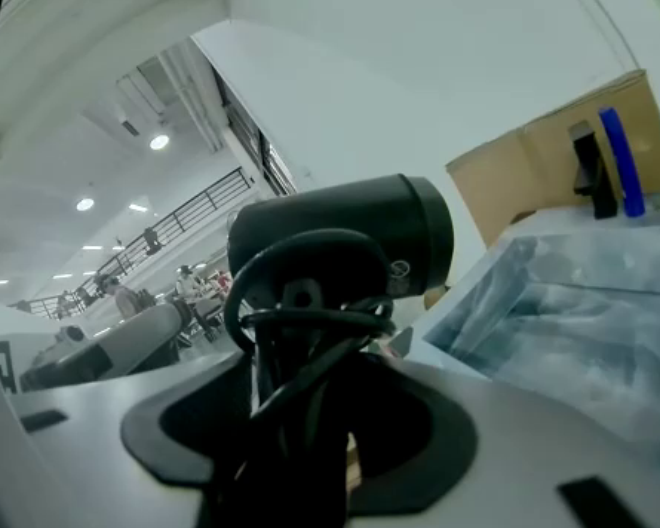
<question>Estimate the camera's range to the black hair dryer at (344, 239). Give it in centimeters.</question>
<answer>10.2 centimeters</answer>
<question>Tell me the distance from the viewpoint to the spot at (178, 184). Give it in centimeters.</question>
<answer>509.7 centimeters</answer>
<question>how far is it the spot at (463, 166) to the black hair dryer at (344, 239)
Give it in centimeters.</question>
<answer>72.2 centimeters</answer>
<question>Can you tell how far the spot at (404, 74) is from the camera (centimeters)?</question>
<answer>55.7 centimeters</answer>
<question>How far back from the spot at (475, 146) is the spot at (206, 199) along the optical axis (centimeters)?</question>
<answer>506.7 centimeters</answer>
